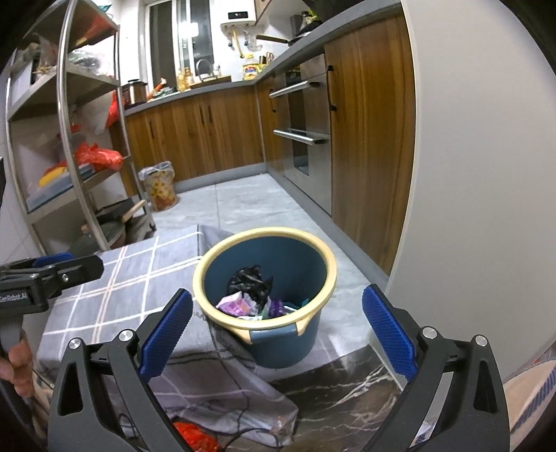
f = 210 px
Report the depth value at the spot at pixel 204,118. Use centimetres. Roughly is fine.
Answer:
136 cm.
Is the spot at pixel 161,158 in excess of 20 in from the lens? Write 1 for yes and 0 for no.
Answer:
1
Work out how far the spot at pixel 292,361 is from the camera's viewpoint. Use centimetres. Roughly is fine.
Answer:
40 cm.
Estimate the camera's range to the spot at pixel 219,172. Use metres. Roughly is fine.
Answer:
1.61 m.
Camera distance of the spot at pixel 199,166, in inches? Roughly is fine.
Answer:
60 in.
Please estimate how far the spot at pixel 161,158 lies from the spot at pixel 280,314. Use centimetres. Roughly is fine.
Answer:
150 cm.
